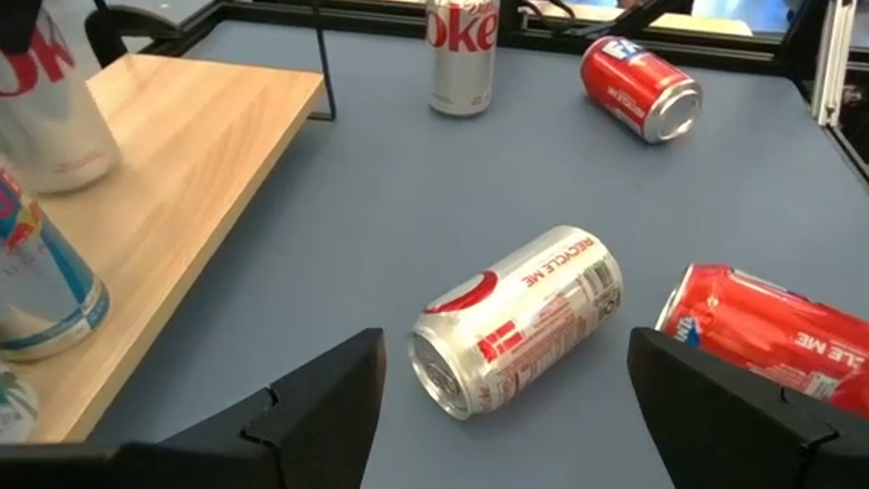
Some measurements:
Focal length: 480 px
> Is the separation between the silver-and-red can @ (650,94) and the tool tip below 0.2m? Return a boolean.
False
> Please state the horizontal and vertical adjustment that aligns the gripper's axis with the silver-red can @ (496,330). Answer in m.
0.005 right / 0.052 down
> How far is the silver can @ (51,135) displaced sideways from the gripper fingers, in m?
0.251 left
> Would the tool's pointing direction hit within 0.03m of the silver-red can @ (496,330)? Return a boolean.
False
